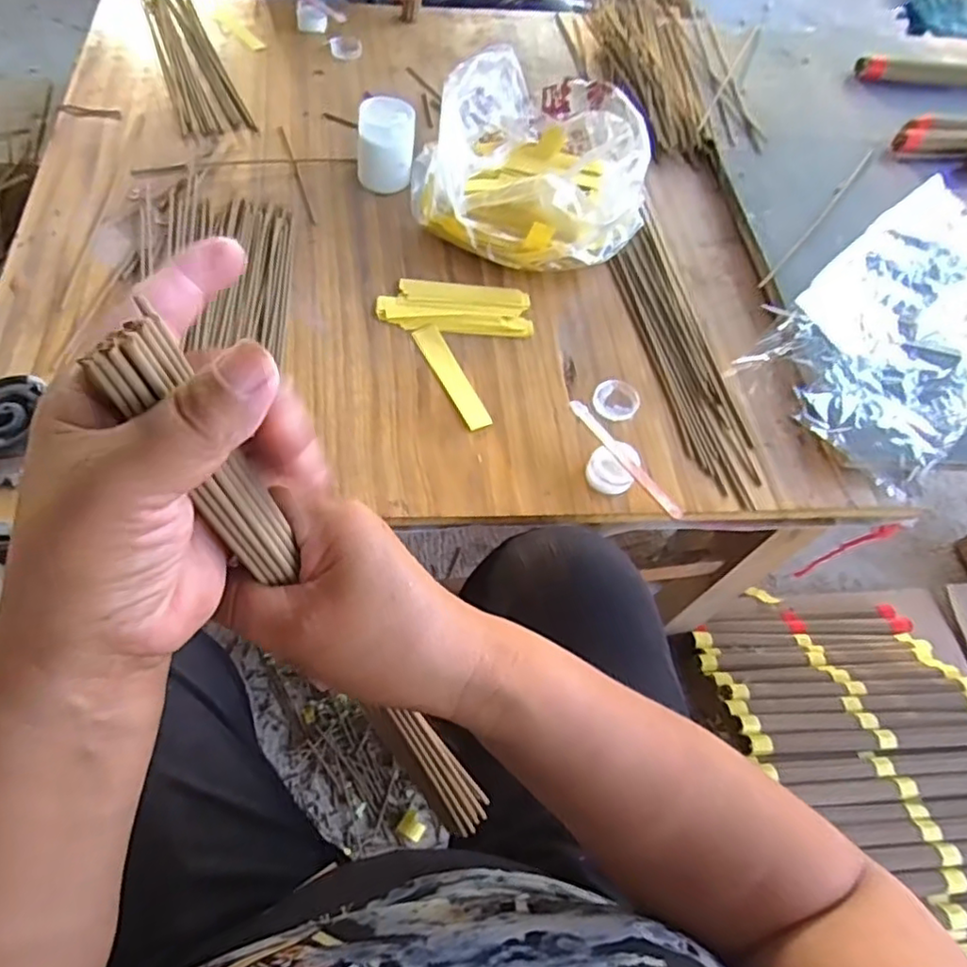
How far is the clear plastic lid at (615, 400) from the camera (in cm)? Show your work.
Opposite edges: (591, 400), (641, 400)
Real size ≈ 4.2 cm
Apparent size = 641 - 591 = 50 px
Focal length ≈ 630 px
Distance = focal length * real size / apparent size = 630 * 4.2 / 50 = 52.9 cm
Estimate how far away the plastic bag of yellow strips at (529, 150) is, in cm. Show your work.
Opposite edges: (424, 147), (642, 226)
Real size ≈ 22.8 cm
Apparent size = sqrt((642 - 424)^2 + (226 - 147)^2) = 232 px
Distance = focal length * real size / apparent size = 630 * 22.8 / 232 = 61.9 cm
